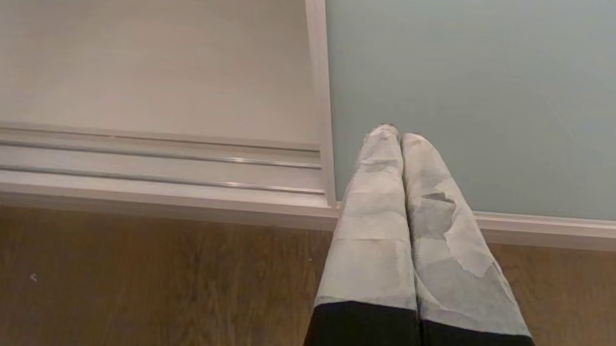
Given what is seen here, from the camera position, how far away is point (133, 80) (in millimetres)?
803

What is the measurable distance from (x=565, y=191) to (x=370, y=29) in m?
0.364

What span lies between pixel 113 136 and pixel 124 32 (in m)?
0.203

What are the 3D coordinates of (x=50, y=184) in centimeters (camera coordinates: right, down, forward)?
(-37.6, 1.7, 74.0)

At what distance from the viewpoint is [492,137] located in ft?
1.596

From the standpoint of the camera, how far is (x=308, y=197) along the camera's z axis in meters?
0.703

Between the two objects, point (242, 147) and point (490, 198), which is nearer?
point (490, 198)

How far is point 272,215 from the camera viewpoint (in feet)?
2.422

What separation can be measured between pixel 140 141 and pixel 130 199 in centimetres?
9.0

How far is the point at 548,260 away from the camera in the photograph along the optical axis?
2.308ft

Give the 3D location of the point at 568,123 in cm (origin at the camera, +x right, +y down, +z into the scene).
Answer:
(25.9, -4.9, 45.1)

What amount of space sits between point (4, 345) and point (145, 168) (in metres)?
0.308

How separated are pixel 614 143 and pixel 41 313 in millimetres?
783

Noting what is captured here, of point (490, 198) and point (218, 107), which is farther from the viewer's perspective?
point (218, 107)

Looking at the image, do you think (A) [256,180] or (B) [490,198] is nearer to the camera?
(B) [490,198]

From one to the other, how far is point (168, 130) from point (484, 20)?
538 mm

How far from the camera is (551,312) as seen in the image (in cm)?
66.9

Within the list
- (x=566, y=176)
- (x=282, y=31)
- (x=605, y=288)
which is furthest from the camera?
(x=282, y=31)

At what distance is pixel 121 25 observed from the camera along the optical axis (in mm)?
857

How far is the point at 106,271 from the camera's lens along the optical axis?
74.6 centimetres

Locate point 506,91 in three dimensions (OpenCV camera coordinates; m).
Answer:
(0.181, -0.074, 0.418)

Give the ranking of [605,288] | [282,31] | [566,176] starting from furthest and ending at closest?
[282,31], [605,288], [566,176]

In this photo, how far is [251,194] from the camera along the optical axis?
0.712 metres
